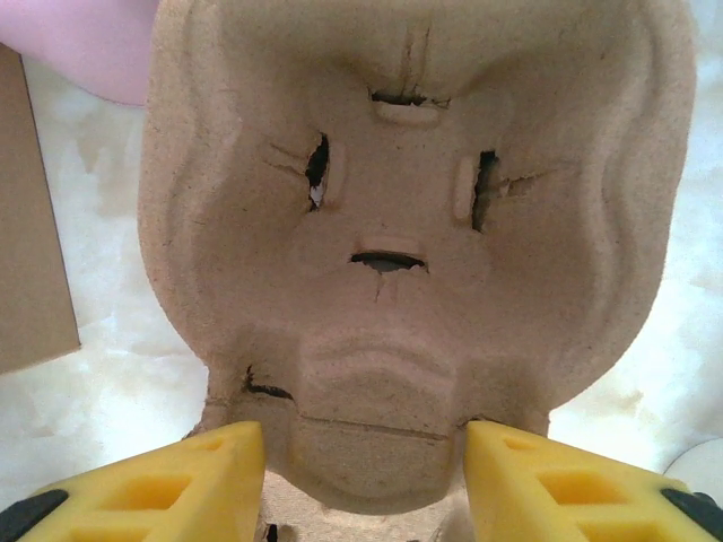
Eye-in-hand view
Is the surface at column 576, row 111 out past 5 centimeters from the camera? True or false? true
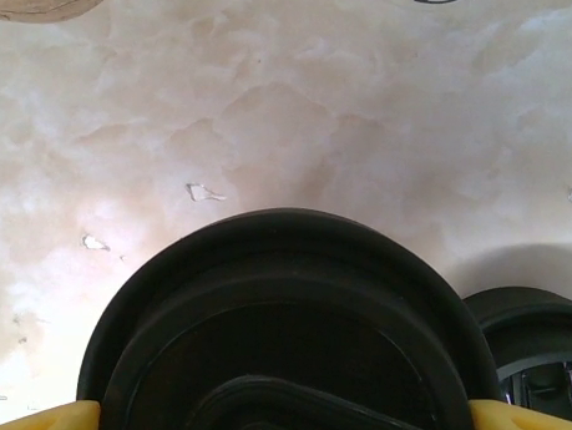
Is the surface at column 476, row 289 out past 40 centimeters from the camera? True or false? false
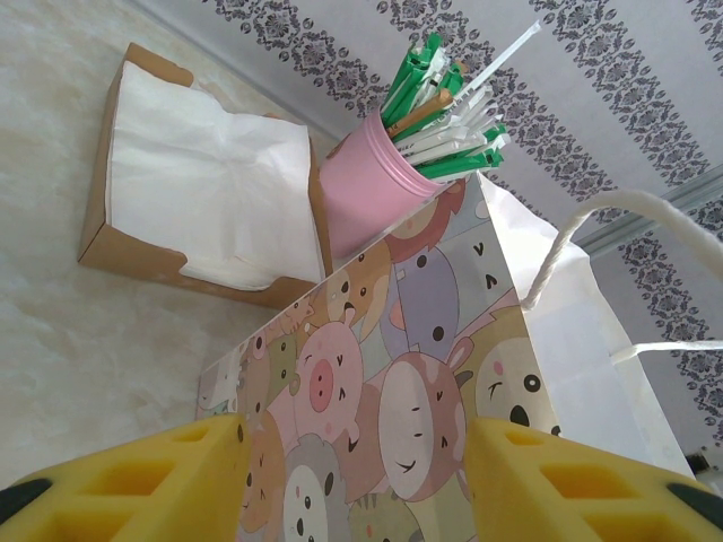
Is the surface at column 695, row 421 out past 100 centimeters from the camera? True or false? false
